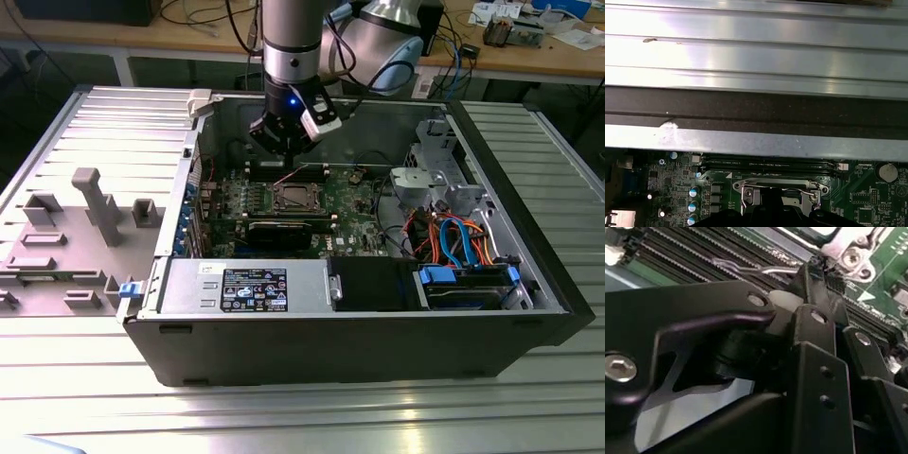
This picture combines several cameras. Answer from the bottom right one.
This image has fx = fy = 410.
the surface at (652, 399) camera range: 3.7 in
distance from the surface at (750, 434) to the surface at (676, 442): 0.6 in
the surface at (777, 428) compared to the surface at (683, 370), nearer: the surface at (777, 428)
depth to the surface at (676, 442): 2.8 in
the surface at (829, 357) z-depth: 3.9 in
